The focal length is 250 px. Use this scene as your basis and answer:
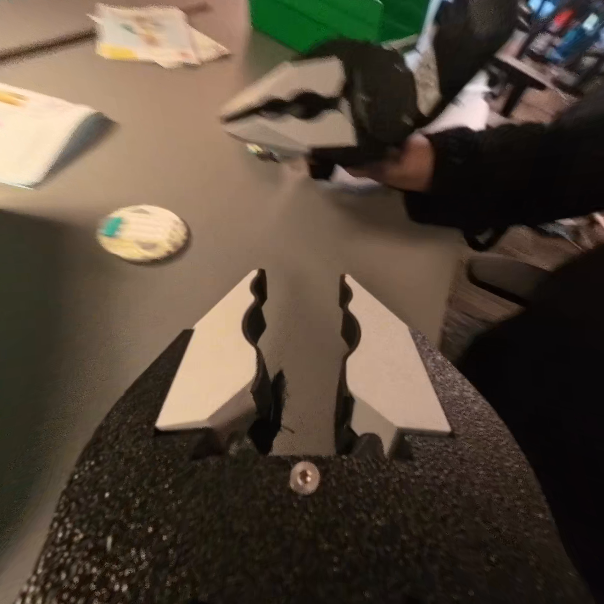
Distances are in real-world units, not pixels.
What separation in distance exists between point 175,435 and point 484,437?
0.074 m

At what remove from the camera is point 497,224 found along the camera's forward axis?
305 mm

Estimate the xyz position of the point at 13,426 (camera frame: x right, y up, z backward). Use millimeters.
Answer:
(-165, -71, -145)

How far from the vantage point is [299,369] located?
0.191m

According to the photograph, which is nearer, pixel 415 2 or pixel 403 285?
pixel 403 285

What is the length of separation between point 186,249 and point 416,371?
21.2 centimetres

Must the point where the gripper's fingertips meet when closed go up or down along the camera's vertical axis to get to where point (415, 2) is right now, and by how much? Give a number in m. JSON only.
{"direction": "up", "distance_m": 0.549}

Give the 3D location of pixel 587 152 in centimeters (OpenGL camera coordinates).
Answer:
(28.1, 14.8, -25.0)

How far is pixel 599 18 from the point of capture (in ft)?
10.252

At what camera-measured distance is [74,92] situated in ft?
0.987

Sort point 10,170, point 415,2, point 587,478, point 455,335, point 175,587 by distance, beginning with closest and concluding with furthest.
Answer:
point 175,587, point 587,478, point 10,170, point 455,335, point 415,2

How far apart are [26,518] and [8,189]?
254mm

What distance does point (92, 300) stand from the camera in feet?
0.615

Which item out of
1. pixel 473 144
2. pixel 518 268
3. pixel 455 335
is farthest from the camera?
pixel 518 268

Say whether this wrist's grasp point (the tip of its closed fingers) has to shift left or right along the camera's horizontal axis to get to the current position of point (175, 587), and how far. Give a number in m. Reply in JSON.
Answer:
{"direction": "left", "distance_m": 0.019}

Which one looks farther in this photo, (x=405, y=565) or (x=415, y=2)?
(x=415, y=2)

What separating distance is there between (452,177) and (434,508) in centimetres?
32.3

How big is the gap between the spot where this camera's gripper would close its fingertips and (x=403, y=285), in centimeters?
14.0

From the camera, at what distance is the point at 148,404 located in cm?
6.7

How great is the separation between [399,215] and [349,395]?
28.3 cm

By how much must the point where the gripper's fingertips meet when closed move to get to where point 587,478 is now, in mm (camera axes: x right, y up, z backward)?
(182, -128, -10)

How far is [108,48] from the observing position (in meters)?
0.359

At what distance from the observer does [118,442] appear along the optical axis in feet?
0.193

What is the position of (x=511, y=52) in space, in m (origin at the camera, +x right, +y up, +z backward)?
(1.298, 1.545, -1.566)

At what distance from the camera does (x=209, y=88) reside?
35.9 cm

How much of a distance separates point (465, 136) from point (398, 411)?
334mm

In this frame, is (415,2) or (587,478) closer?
(587,478)
